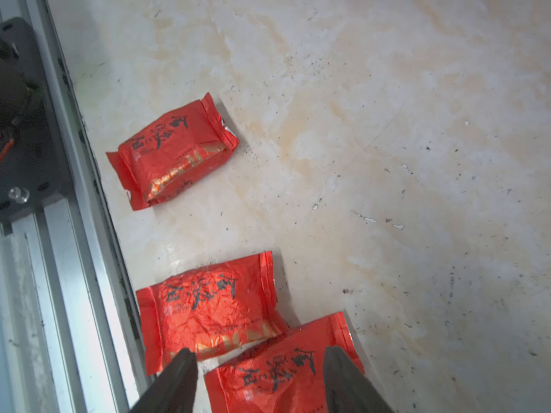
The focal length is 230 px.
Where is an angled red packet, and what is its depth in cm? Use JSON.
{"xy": [187, 144], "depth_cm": 17.7}
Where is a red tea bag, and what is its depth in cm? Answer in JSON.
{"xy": [209, 310], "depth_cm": 15.3}
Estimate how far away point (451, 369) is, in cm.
15.5
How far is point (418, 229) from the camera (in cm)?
17.5
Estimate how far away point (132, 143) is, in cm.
18.2
